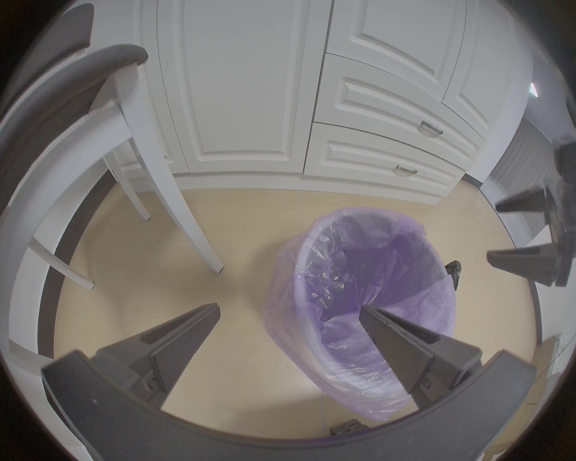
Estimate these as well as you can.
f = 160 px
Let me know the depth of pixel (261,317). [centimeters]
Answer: 33.2 centimeters
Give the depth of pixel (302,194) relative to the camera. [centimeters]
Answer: 58.4 centimeters
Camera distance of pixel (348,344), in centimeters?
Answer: 12.9 centimeters
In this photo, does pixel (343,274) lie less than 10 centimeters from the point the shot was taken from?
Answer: No
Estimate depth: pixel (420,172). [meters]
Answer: 0.485 meters
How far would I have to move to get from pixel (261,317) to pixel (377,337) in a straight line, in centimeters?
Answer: 32.1 centimeters
